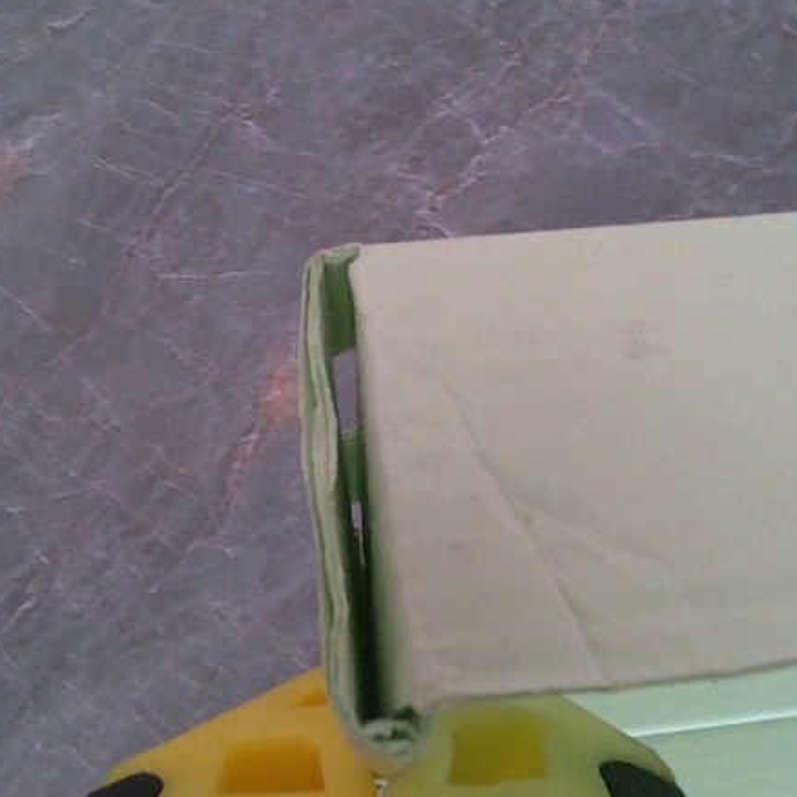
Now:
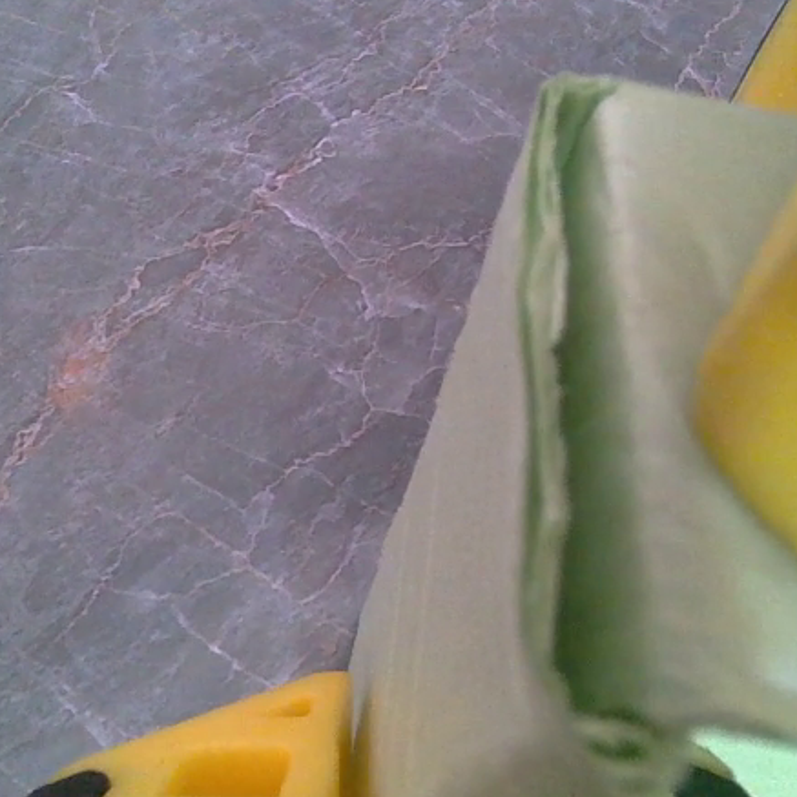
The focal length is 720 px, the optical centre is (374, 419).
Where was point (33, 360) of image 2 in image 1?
[245, 376]
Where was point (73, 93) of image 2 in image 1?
[251, 122]
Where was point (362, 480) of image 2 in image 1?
hidden
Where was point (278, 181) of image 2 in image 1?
[437, 202]
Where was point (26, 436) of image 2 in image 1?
[246, 444]
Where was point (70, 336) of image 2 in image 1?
[272, 354]
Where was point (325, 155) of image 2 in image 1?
[478, 174]
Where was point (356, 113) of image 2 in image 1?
[504, 129]
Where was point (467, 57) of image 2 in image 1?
[607, 62]
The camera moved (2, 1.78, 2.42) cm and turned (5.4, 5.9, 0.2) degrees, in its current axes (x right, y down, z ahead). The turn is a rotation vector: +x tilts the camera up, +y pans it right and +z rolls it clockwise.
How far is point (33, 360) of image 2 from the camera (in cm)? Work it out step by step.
Match in image 1: (245, 376)
Lens distortion: small
Without the rotation = (245, 376) rotated by (-5.4, -5.9, -0.2) degrees = (167, 444)
Shift in x = 167 - 33 = 134 px
Pixels from centre = 167 - 374 = -207 px
Depth = (focal length · move right - pixels from centre · move ahead) / shift = (720 · 2 - (-207) · 2.42) / 134 = (1440 - (-500.94)) / 134 = 1940.94 / 134 = 14.5 cm
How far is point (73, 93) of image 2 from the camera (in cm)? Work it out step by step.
Match in image 1: (251, 122)
Lens distortion: small
Without the rotation = (251, 122) rotated by (-5.4, -5.9, -0.2) degrees = (178, 193)
Shift in x = 178 - 73 = 105 px
Pixels from centre = 178 - 374 = -196 px
Depth = (focal length · move right - pixels from centre · move ahead) / shift = (720 · 2 - (-196) · 2.42) / 105 = (1440 - (-474.32)) / 105 = 1914.32 / 105 = 18.2 cm
